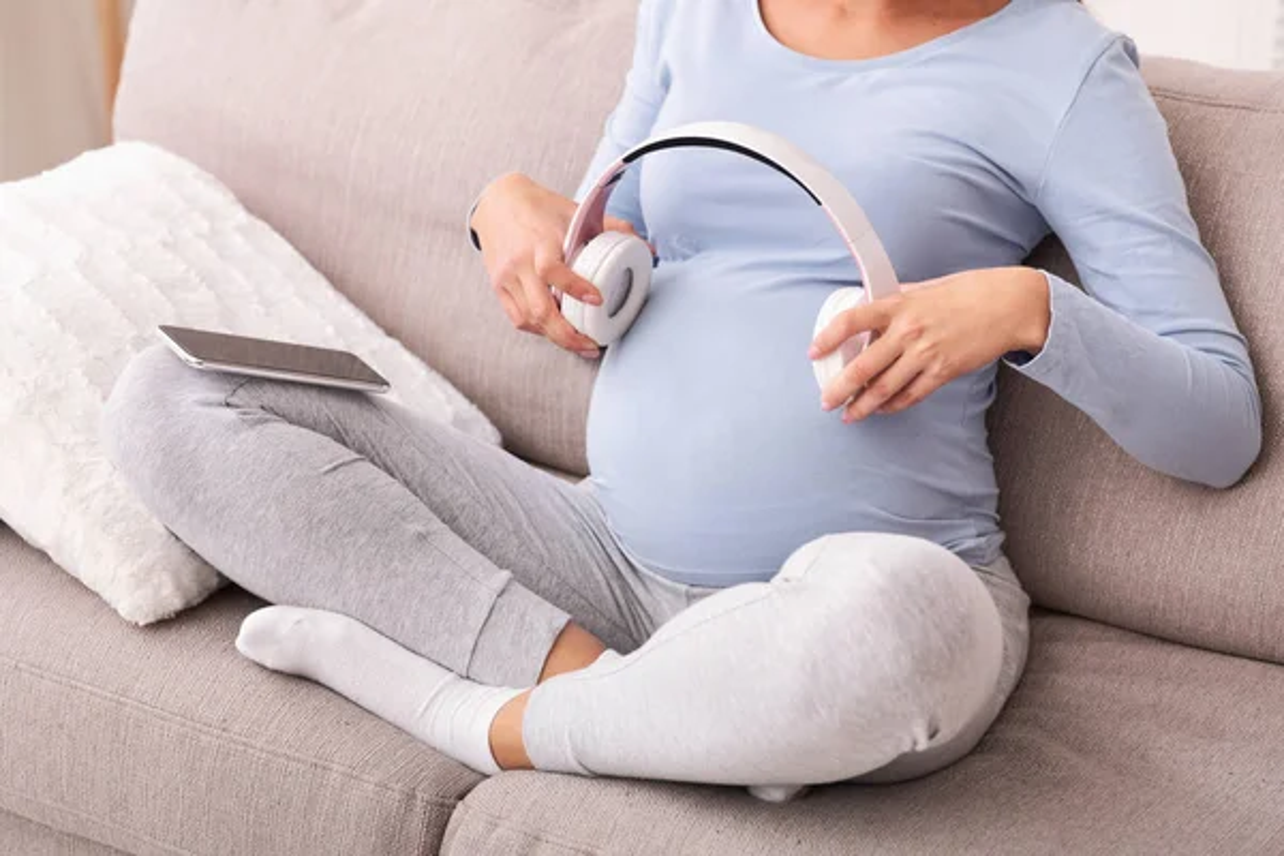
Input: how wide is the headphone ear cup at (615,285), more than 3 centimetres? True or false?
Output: True.
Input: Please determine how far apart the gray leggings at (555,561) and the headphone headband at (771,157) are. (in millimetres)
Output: 305 millimetres or so.
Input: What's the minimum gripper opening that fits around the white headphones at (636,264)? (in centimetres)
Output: 17.8 centimetres
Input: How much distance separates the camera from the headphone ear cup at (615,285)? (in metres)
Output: It's roughly 1.658 metres from the lens.
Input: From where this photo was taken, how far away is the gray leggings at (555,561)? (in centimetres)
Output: Somewhere near 164.2 centimetres.
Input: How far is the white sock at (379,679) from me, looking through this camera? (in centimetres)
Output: About 155.4 centimetres from the camera.
